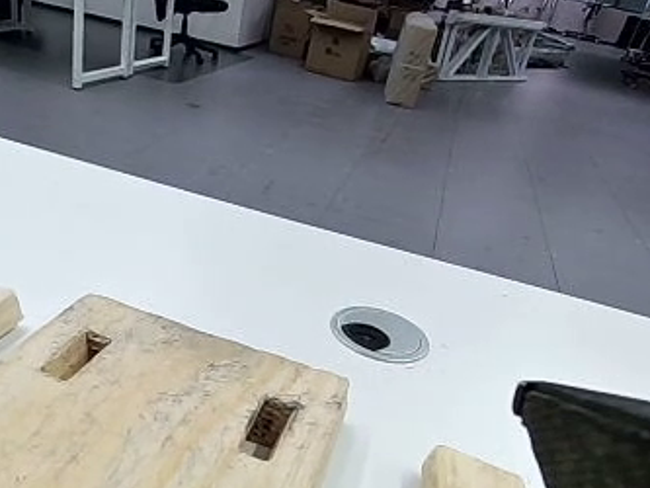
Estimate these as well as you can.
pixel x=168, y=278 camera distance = 37 centimeters
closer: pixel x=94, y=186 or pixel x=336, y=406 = pixel x=336, y=406
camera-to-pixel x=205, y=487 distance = 19 centimeters
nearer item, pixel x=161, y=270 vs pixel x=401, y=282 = pixel x=161, y=270
